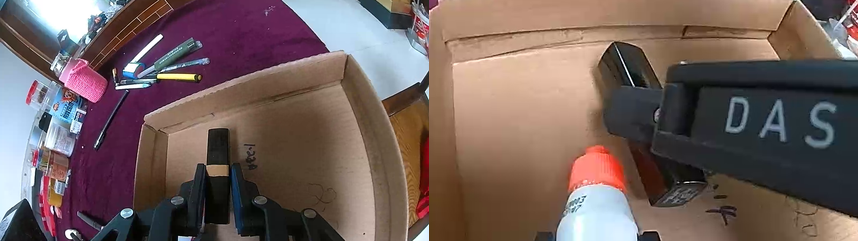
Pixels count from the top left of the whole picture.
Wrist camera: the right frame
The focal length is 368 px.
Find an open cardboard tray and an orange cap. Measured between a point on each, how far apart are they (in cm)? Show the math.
Open cardboard tray: pixel (437, 137), depth: about 12.5 cm
Orange cap: pixel (595, 170), depth: about 12.8 cm
Offset in the image plane: about 5.9 cm
Depth offset = 12.8 - 12.5 = 0.3 cm
Total distance = sqrt(offset in the image plane^2 + depth offset^2) = sqrt(5.9^2 + 0.3^2) = 5.9 cm
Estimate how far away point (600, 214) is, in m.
0.110
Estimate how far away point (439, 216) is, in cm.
10.9
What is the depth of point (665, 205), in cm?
14.4
